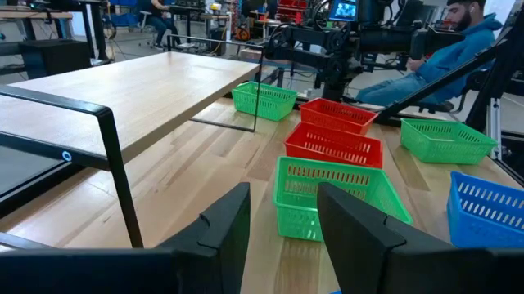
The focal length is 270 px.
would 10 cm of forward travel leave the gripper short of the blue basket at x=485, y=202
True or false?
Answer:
true
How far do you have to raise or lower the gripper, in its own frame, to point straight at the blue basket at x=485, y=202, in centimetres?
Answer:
down by 14.8 cm
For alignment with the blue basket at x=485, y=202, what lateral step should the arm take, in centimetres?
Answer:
right by 31.0 cm
